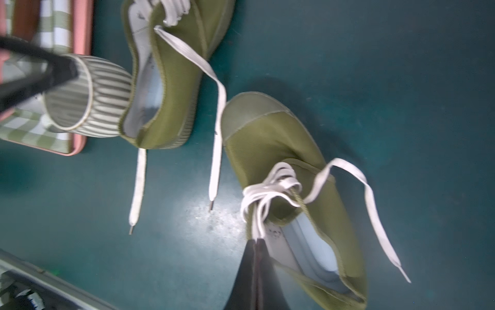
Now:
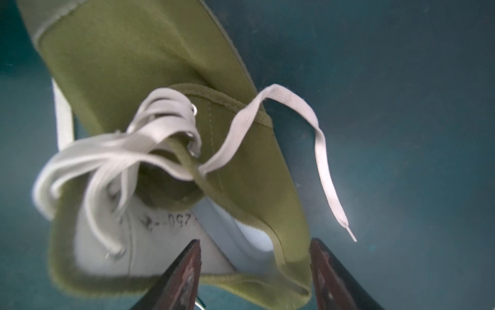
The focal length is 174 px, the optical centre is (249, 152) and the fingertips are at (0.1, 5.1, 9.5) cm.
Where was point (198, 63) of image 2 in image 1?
[295, 148]
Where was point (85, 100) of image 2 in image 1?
[241, 165]
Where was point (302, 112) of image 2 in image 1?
[353, 172]
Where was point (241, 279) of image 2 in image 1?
[312, 283]
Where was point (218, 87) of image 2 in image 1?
[305, 160]
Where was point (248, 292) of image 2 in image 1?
[317, 295]
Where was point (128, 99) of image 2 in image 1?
[260, 164]
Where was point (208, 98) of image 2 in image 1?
[300, 165]
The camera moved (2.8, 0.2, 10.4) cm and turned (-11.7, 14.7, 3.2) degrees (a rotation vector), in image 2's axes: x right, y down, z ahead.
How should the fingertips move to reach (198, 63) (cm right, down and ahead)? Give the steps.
Same point in image 1: (295, 148)
Lens distortion: small
With the camera's turn undone = (295, 148) rotated by (11.7, -14.7, -3.2) degrees = (249, 111)
Parallax in x = 249 - 198 = 51 px
Pixels from centre = 249 - 249 = 0 px
Depth = (focal length × move right - pixels from centre × move ahead) / parallax = (174 × 2.8 - 0 × 10.4) / 51 = (487.2 - 0) / 51 = 487.2 / 51 = 9.6 cm
Right of the camera ≈ -2.8 cm
Down from the camera ≈ -4.5 cm
Offset = (right, down, depth) - fingertips = (-2.8, -4.5, 9.6) - (0.1, 5.1, 9.5) = (-2.9, -9.6, 0.1) cm
Would the fingertips close on that exact spot? no
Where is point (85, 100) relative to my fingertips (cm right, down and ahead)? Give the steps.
Same point in image 1: (241, 165)
Lens distortion: small
With the camera's turn undone = (241, 165) rotated by (11.7, -14.7, -3.2) degrees = (194, 131)
Parallax in x = 194 - 85 = 109 px
Pixels from centre = 194 - 249 = -55 px
Depth = (focal length × move right - pixels from centre × move ahead) / parallax = (174 × 2.8 - (-55) × 10.4) / 109 = (487.2 - (-572)) / 109 = 1059.2 / 109 = 9.7 cm
Right of the camera ≈ -9.2 cm
Down from the camera ≈ -2.7 cm
Offset = (right, down, depth) - fingertips = (-9.2, -2.7, 9.7) - (0.1, 5.1, 9.5) = (-9.3, -7.8, 0.2) cm
Would the fingertips close on that exact spot? no
